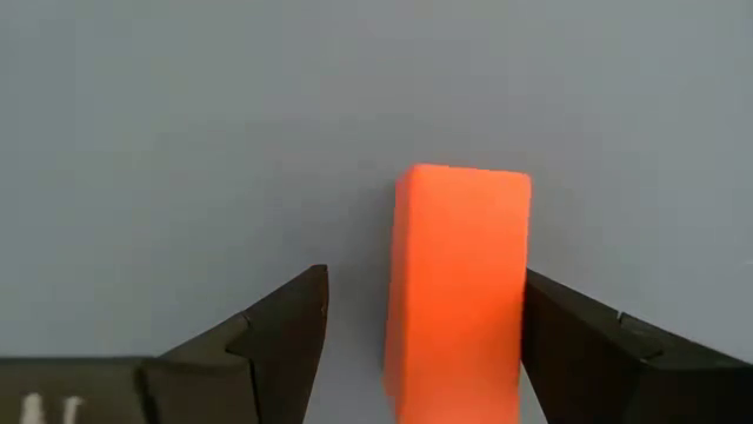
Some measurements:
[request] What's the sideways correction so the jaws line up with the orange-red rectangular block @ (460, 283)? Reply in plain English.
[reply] Probably 0.009 m right.
